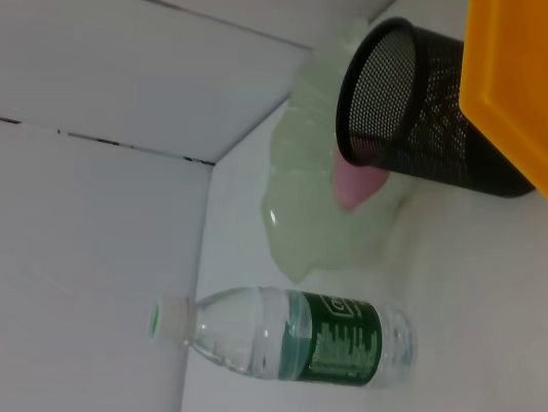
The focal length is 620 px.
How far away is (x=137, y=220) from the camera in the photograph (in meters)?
0.95

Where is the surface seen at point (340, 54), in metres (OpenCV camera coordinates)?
(0.057, -0.130, 0.533)

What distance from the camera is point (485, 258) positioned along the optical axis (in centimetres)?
38.0

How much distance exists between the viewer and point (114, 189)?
942 mm

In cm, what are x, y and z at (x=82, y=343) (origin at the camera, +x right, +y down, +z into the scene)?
(-26.9, 19.3, 88.7)

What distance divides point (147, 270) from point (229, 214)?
0.17 m

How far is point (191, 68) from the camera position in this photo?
0.70 meters

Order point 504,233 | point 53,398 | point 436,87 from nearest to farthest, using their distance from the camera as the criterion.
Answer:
point 436,87
point 504,233
point 53,398

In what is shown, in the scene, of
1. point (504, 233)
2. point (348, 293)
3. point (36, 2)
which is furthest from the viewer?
point (36, 2)

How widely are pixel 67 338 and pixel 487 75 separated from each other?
2.566 feet

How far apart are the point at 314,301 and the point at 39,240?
594 mm

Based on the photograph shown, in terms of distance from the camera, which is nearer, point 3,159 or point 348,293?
point 348,293

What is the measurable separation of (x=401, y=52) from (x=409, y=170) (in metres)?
0.07

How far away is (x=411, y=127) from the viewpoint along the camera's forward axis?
0.31 m

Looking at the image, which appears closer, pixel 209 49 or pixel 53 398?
pixel 209 49

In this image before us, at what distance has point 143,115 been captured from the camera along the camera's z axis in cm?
84.0

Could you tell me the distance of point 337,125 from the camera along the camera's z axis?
0.37 meters

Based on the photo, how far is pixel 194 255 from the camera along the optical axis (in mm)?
976

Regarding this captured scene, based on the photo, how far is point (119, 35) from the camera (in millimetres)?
646

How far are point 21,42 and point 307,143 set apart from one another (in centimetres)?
34.0

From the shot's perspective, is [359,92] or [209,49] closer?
[359,92]

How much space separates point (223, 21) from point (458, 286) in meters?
0.35

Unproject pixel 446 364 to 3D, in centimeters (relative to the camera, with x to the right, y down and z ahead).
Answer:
(10.9, 9.9, 39.5)
